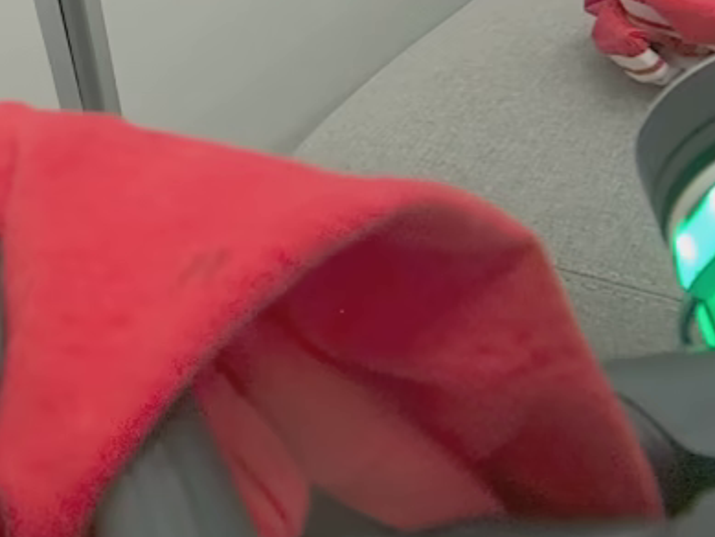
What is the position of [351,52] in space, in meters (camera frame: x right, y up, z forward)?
(-0.004, 0.258, 1.106)

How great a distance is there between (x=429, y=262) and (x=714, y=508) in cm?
4.8

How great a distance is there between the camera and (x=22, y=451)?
2.66 inches

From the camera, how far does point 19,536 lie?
67 mm

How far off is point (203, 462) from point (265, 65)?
3.028 feet

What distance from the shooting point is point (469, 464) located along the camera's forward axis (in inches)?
4.49

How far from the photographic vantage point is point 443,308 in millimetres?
103

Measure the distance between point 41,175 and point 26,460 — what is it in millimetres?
35

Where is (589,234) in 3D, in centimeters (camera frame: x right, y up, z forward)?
(10.3, 1.8, 47.5)

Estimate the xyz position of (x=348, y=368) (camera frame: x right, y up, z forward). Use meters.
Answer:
(-0.001, -0.011, 0.108)

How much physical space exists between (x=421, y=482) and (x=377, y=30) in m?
1.079

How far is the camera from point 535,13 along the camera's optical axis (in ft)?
2.148

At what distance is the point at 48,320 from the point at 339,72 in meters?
1.040

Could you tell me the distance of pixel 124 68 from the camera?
2.540 ft

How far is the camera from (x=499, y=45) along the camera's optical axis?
2.040ft

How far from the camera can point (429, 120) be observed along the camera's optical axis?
0.559 m

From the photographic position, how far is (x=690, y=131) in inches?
6.74

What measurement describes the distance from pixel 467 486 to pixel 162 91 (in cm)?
76.4
